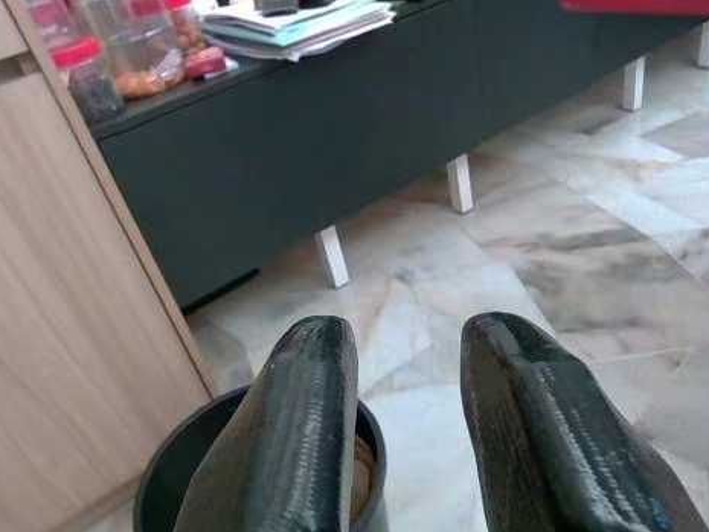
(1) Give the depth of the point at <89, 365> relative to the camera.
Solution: 0.876 m
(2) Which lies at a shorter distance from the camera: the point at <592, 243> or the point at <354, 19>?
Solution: the point at <354, 19>
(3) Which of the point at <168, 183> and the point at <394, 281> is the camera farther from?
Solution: the point at <394, 281>
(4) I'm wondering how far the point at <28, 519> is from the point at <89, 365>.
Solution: 0.259 m
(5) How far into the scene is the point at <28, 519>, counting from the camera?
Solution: 0.907 m
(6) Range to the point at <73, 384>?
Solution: 0.873 m
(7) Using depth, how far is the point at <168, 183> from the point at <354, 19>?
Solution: 0.403 m
